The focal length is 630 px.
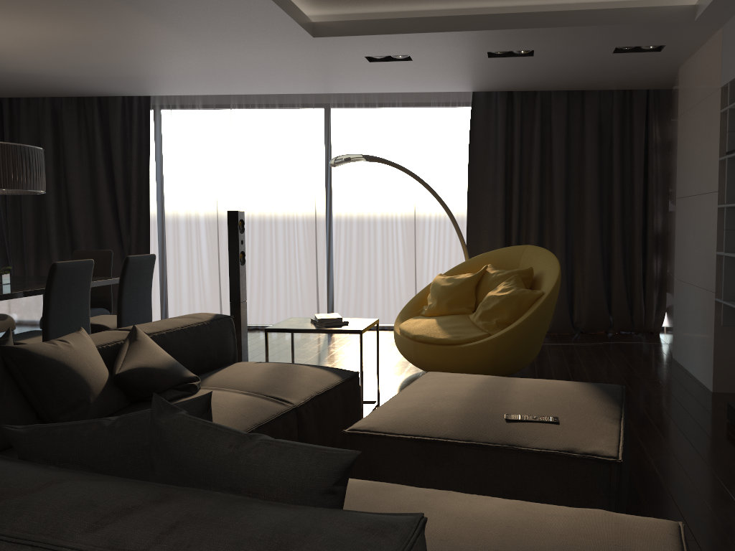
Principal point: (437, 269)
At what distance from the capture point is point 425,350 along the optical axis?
14.9 ft

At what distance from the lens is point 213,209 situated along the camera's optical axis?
7.00m

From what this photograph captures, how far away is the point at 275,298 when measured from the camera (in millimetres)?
7018

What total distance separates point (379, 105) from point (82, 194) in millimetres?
3364

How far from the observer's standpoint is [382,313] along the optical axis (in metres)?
7.04

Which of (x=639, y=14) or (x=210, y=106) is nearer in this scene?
(x=639, y=14)

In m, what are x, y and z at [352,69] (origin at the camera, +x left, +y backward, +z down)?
(0.72, -5.39, -1.71)

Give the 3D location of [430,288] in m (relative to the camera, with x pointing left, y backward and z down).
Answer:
(0.06, -5.33, 0.16)

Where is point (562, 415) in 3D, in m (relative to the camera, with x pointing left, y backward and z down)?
(-0.50, -2.51, 0.58)

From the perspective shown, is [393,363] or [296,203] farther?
[296,203]

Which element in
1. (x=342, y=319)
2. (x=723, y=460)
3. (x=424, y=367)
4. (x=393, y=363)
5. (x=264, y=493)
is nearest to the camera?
(x=264, y=493)

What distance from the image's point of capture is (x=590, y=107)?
6.37 metres

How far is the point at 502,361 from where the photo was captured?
430cm

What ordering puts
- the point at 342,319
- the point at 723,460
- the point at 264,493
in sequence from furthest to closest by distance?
the point at 342,319 > the point at 723,460 > the point at 264,493

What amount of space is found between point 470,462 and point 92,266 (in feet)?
9.83

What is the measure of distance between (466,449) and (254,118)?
18.1 ft

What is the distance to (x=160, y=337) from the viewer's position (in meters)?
3.10

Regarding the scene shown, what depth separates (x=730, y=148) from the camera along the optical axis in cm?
412

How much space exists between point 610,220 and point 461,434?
4.68 metres

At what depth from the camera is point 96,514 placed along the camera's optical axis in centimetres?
109

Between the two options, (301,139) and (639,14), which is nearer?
(639,14)

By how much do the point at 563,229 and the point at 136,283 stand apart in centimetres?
401

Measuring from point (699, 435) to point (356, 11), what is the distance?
3.56m
